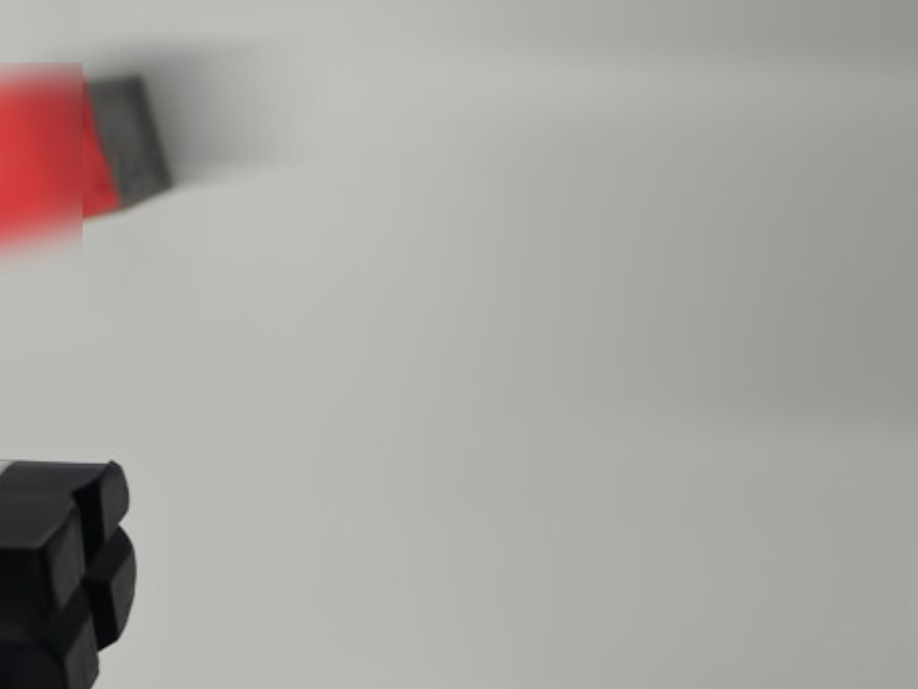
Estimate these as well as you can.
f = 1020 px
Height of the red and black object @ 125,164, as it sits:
7.0 cm
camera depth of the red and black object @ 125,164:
42.1 cm
